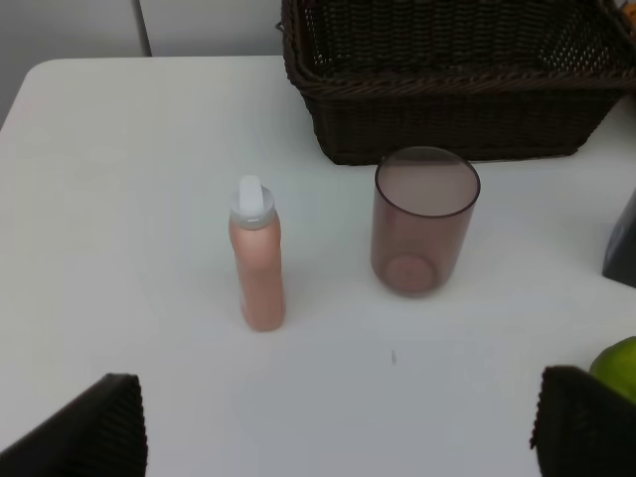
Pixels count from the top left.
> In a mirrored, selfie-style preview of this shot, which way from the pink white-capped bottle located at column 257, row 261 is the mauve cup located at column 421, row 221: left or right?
left
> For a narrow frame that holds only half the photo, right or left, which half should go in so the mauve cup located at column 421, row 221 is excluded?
left
